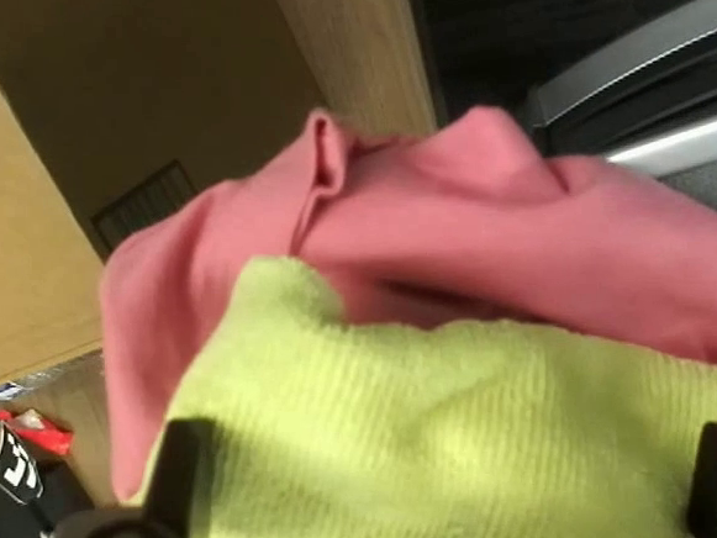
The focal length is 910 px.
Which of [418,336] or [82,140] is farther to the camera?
[82,140]

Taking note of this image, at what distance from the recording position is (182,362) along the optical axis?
19.0cm

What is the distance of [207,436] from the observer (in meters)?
0.149

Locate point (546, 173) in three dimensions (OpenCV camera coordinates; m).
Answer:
(0.036, -0.018, 0.181)

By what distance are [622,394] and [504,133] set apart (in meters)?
0.055

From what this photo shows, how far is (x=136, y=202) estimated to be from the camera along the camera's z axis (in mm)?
372

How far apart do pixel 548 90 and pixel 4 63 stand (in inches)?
20.04

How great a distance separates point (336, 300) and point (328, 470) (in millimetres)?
34

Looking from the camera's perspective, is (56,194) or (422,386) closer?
(422,386)

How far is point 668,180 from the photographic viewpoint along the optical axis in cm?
18.8

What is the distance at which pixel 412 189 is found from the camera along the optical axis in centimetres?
18.1

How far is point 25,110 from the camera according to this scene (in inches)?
13.07

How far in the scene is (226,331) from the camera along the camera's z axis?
6.83 inches

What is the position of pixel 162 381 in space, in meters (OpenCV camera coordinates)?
(-0.042, 0.024, 0.189)

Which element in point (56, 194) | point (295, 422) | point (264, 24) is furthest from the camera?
point (264, 24)

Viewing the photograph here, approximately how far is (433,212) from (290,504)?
0.204ft

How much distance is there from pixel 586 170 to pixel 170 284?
87 mm

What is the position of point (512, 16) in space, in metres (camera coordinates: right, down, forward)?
(0.204, -0.337, 1.262)

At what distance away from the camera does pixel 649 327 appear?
18.7cm

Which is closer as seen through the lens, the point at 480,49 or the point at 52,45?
the point at 52,45

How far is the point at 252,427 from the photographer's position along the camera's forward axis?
161 mm

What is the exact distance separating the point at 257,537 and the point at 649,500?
7.1 cm

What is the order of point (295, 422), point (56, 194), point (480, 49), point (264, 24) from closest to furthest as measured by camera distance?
point (295, 422) → point (56, 194) → point (264, 24) → point (480, 49)
